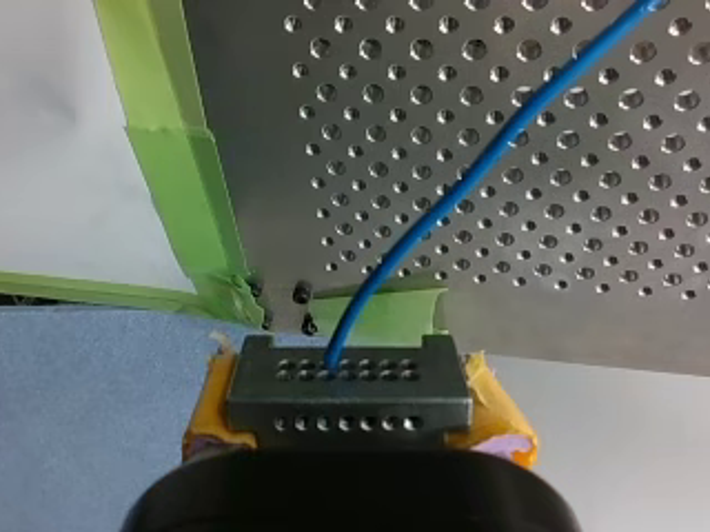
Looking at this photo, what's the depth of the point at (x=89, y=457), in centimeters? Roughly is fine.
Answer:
56 centimeters.
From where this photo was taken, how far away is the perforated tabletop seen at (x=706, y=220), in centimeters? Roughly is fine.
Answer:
31 centimeters.
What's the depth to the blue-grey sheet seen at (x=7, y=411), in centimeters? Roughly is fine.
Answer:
52 centimeters.
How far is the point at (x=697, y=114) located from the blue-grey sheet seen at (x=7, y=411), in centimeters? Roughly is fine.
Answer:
51 centimeters.
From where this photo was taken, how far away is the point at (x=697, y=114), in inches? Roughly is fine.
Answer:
11 inches.
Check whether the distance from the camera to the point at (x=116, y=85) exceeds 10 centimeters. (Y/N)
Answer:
Y.
